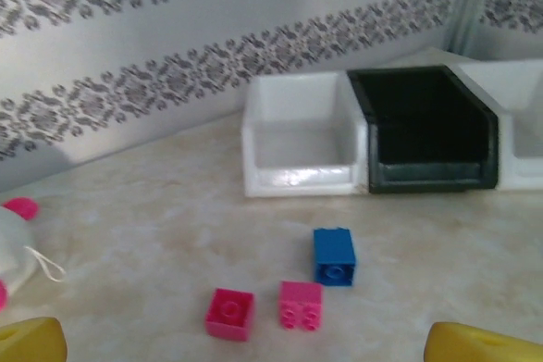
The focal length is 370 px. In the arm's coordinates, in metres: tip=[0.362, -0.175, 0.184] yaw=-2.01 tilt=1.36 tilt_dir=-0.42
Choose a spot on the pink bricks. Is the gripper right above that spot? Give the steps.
Pink bricks: pixel (230, 313)
Spot straight below the gripper: below the image
Gap right in the image ≈ -0.020 m
Gap up in the image ≈ 0.115 m
Image right, in the arm's axes = (cos(yaw), sin(yaw)) = (cos(-2.01), sin(-2.01)) = (-0.425, -0.905)
Image up, in the arm's axes = (-sin(yaw), cos(yaw)) = (0.905, -0.425)
Move = gap right × image right + gap up × image up = -0.020 × (-0.425, -0.905) + 0.115 × (0.905, -0.425) = (0.113, -0.031) m
Target = tip + move = (0.362, -0.175) + (0.113, -0.031) = (0.475, -0.206) m
Length of the move = √(0.113² + (-0.031)²) = 0.117 m
Lined up (within 0.02 m)? 0.117 ≥ 0.02, so no
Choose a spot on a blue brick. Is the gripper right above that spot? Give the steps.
Blue brick: pixel (332, 255)
Spot straight below the gripper: below the image
Gap right in the image ≈ 0.062 m
Gap up in the image ≈ 0.153 m
Image right, in the arm's axes = (cos(yaw), sin(yaw)) = (cos(-2.01), sin(-2.01)) = (-0.425, -0.905)
Image up, in the arm's axes = (-sin(yaw), cos(yaw)) = (0.905, -0.425)
Move = gap right × image right + gap up × image up = 0.062 × (-0.425, -0.905) + 0.153 × (0.905, -0.425) = (0.112, -0.121) m
Target = tip + move = (0.362, -0.175) + (0.112, -0.121) = (0.474, -0.296) m
Length of the move = √(0.112² + (-0.121)²) = 0.165 m
Lined up (within 0.02 m)? 0.165 ≥ 0.02, so no
